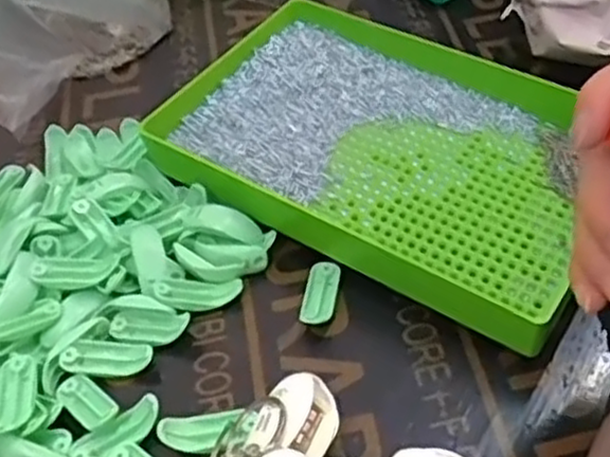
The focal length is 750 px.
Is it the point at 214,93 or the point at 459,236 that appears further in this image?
the point at 214,93

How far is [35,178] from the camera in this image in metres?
0.45

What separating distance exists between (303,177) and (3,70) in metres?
0.19

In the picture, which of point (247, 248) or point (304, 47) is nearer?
point (247, 248)

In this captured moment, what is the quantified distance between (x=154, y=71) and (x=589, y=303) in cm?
36.2

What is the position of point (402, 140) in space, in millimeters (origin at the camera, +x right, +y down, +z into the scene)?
(56, -51, 428)

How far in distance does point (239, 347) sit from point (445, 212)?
124mm

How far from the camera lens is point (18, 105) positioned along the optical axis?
466 millimetres

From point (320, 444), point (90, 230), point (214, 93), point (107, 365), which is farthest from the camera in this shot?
point (214, 93)

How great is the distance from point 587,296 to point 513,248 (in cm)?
12.7

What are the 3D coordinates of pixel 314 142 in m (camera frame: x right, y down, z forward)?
(0.005, -0.049, 0.425)

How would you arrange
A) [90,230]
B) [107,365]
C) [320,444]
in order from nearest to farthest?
[320,444] → [107,365] → [90,230]

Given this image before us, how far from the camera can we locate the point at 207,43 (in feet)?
1.72

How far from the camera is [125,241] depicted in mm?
394

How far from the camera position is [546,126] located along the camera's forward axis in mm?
418

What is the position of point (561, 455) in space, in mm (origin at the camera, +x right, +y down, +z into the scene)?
(108, 96, 316)

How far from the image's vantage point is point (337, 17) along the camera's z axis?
47.0 centimetres

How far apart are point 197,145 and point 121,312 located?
10.2 centimetres

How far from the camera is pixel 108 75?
20.39 inches

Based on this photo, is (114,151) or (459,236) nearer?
(459,236)

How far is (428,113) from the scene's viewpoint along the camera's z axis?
0.43 meters

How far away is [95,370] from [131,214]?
92 millimetres

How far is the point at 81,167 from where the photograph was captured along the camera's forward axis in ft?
1.45
